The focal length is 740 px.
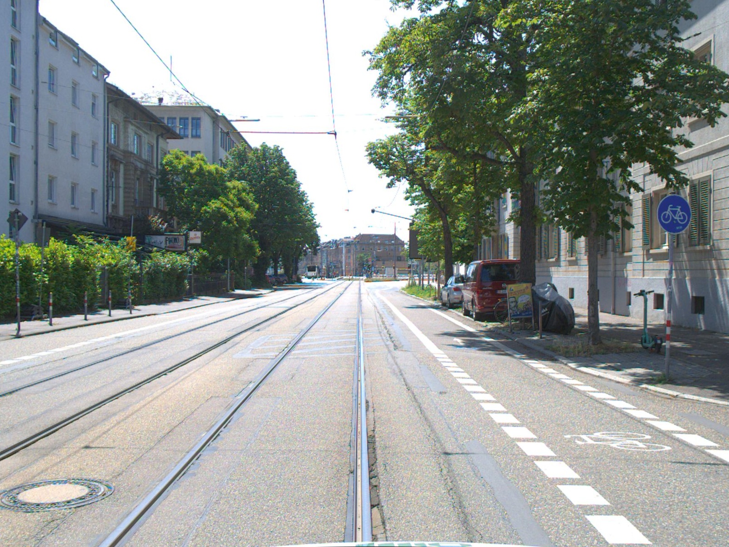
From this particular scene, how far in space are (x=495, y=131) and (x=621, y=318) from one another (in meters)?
8.71

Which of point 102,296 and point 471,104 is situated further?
point 102,296

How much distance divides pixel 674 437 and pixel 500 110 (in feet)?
45.9

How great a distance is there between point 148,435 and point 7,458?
1.21 meters

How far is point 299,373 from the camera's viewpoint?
11.4 m

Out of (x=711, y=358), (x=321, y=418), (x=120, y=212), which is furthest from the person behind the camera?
(x=120, y=212)

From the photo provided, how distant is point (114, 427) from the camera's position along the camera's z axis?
23.6ft

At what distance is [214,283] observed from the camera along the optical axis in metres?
56.8

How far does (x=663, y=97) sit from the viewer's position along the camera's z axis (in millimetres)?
13194

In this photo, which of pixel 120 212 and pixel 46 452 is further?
pixel 120 212

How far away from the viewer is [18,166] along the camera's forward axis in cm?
3658

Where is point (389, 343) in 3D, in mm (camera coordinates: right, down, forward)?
(580, 1518, 16797)

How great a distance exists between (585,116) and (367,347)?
6.47m

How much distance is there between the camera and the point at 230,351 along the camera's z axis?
14.6 metres

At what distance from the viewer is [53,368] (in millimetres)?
11989

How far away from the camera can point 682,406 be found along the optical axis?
370 inches

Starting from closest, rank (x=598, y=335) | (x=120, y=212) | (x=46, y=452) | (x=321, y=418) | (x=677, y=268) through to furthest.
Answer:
1. (x=46, y=452)
2. (x=321, y=418)
3. (x=598, y=335)
4. (x=677, y=268)
5. (x=120, y=212)

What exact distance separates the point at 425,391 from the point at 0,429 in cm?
506

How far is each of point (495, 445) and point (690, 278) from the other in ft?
50.7

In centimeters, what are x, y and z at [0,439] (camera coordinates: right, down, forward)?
(-331, 144, 675)

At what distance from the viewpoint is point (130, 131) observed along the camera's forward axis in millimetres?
53559

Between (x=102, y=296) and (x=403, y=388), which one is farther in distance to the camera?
(x=102, y=296)

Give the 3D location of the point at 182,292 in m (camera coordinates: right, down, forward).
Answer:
(-11.03, 1.12, 44.85)
